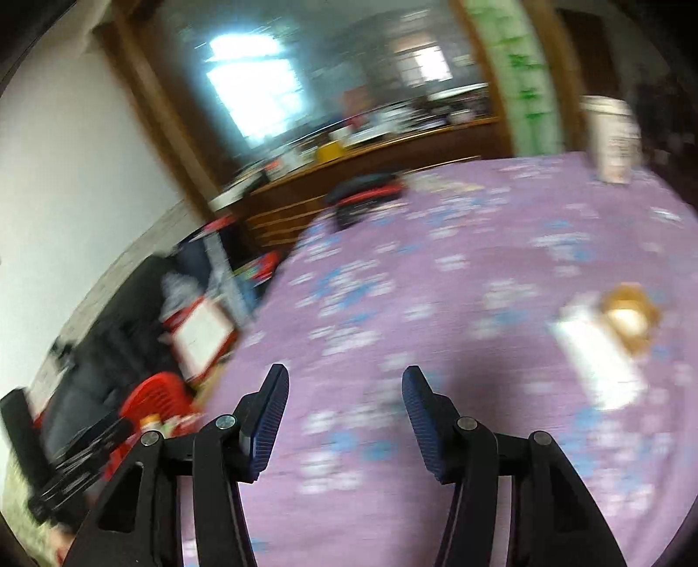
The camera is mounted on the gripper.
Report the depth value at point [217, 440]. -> Its depth is about 2.6 in.
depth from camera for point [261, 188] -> I'd say 38.6 in.
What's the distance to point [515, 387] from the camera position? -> Close to 7.7 in.
